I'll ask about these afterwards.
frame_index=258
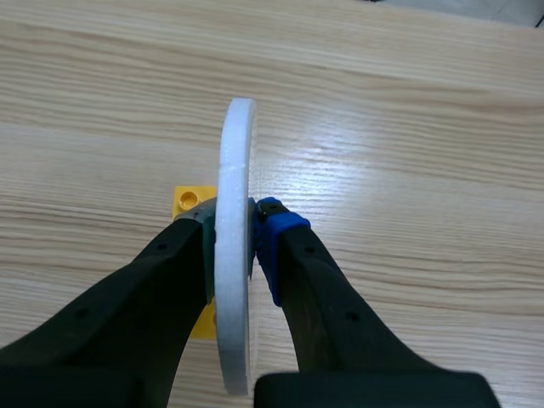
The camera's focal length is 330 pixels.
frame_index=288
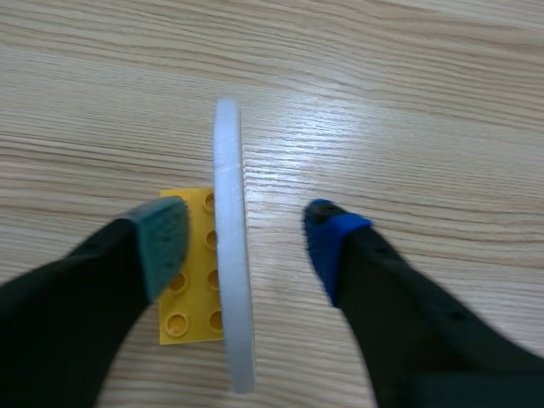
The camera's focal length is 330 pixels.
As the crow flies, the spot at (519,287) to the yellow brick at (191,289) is 18.3 centimetres.
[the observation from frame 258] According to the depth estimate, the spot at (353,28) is 27.2 centimetres from the camera.
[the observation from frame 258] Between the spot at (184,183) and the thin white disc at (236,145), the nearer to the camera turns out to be the thin white disc at (236,145).
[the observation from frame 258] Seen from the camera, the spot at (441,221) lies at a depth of 22.2 centimetres.
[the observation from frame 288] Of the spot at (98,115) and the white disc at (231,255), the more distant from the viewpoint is the spot at (98,115).
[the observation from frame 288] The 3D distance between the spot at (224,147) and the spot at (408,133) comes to 15.2 centimetres.
